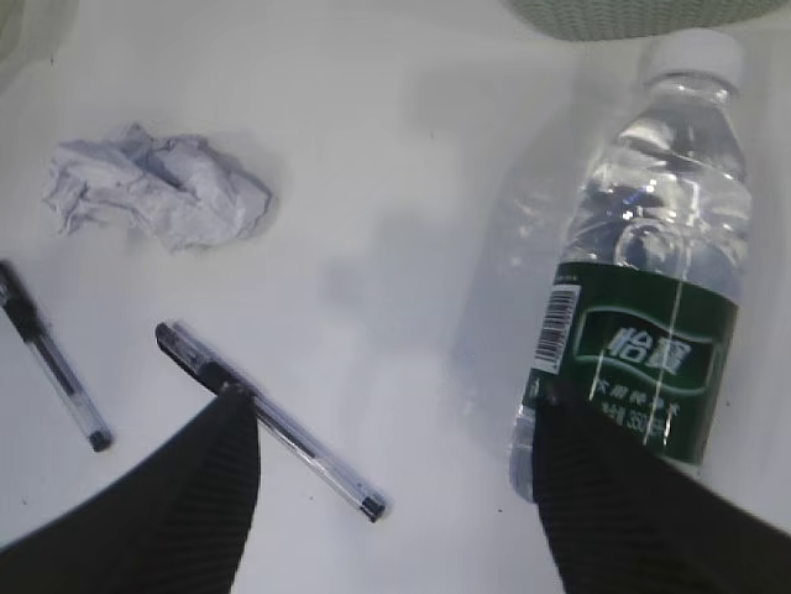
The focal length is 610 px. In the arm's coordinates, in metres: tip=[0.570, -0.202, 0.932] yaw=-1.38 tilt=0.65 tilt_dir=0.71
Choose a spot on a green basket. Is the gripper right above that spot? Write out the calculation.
Green basket: at (600, 25)
Where the gripper would land: (509, 375)
Gap right in the picture ≈ 0.044 m
Gap up in the picture ≈ 0.149 m
Picture right, in the arm's axes = (cos(yaw), sin(yaw)) = (cos(-1.38), sin(-1.38)) = (0.190, -0.982)
Picture up, in the arm's axes = (-sin(yaw), cos(yaw)) = (0.982, 0.190)
Move = gap right × picture right + gap up × picture up = 0.044 × (0.190, -0.982) + 0.149 × (0.982, 0.190) = (0.155, -0.015) m
Target = tip + move = (0.570, -0.202) + (0.155, -0.015) = (0.725, -0.217) m
Distance to move = √(0.155² + (-0.015)²) = 0.156 m
Lined up (within 0.02 m)? 0.156 ≥ 0.02, so no
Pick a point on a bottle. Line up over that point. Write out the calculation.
Bottle: at (640, 314)
Where the gripper would land: (509, 375)
Gap right in the picture ≈ 0.052 m
Gap up in the picture ≈ 0.022 m
Picture right, in the arm's axes = (cos(yaw), sin(yaw)) = (cos(-1.38), sin(-1.38)) = (0.190, -0.982)
Picture up, in the arm's axes = (-sin(yaw), cos(yaw)) = (0.982, 0.190)
Move = gap right × picture right + gap up × picture up = 0.052 × (0.190, -0.982) + 0.022 × (0.982, 0.190) = (0.031, -0.047) m
Target = tip + move = (0.570, -0.202) + (0.031, -0.047) = (0.601, -0.249) m
Distance to move = √(0.031² + (-0.047)²) = 0.056 m
Lined up before the move (within 0.02 m)? 0.056 ≥ 0.02, so no
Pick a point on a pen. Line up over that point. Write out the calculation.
Pen: at (177, 343)
Where the gripper would land: (509, 375)
Gap right in the picture ≈ -0.170 m
Gap up in the picture ≈ 0.017 m
Picture right, in the arm's axes = (cos(yaw), sin(yaw)) = (cos(-1.38), sin(-1.38)) = (0.190, -0.982)
Picture up, in the arm's axes = (-sin(yaw), cos(yaw)) = (0.982, 0.190)
Move = gap right × picture right + gap up × picture up = -0.170 × (0.190, -0.982) + 0.017 × (0.982, 0.190) = (-0.016, 0.170) m
Target = tip + move = (0.570, -0.202) + (-0.016, 0.170) = (0.554, -0.032) m
Distance to move = √((-0.016)² + 0.170²) = 0.171 m
Lined up before the move (within 0.02 m)? 0.171 ≥ 0.02, so no
